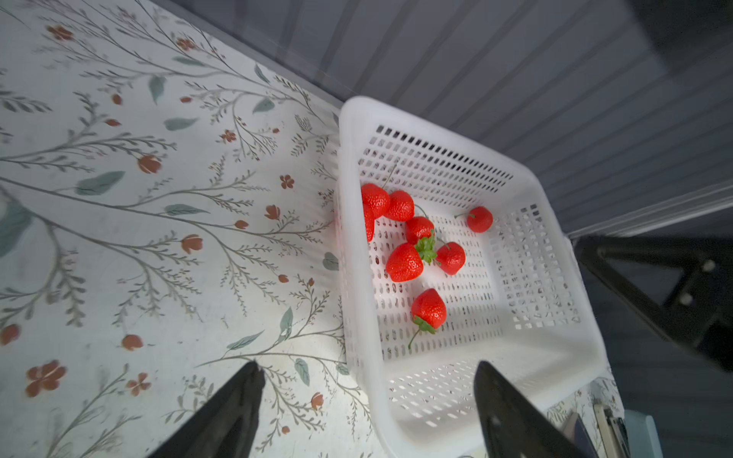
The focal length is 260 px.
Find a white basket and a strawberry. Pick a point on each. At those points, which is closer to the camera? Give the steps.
White basket: pixel (520, 321), depth ≈ 37.8 cm
Strawberry: pixel (428, 310), depth ≈ 27.6 cm
Compare the depths: 27.6 < 37.8
Answer: strawberry
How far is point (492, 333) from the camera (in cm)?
37.0
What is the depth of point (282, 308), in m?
0.235
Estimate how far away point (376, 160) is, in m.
0.281
